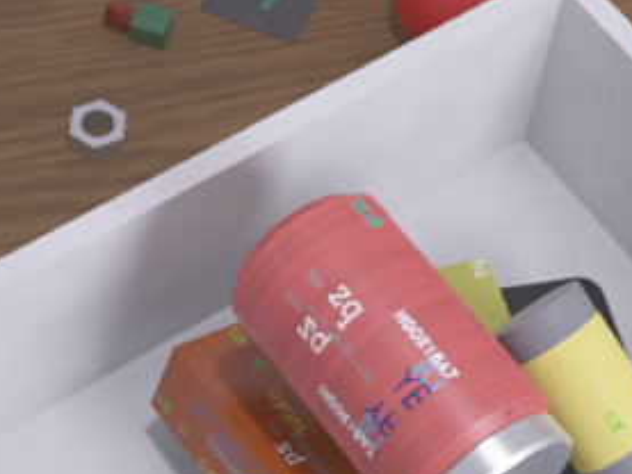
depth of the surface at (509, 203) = 98 centimetres
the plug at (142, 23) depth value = 101 centimetres
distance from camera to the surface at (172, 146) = 99 centimetres
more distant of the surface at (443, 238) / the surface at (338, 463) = the surface at (443, 238)
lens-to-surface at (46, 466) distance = 89 centimetres
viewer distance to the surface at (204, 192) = 84 centimetres
